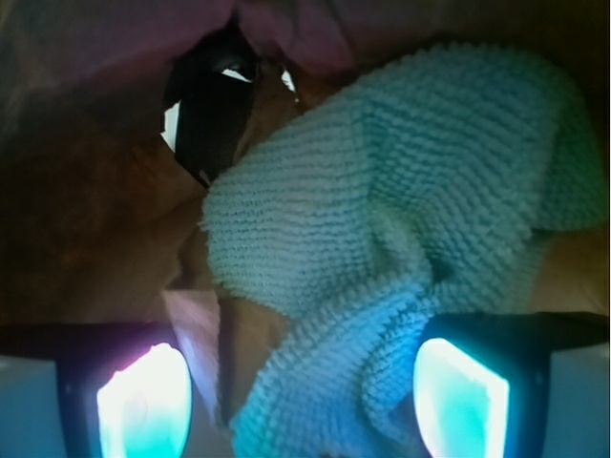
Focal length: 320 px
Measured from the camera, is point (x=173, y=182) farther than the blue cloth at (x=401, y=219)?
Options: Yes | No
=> Yes
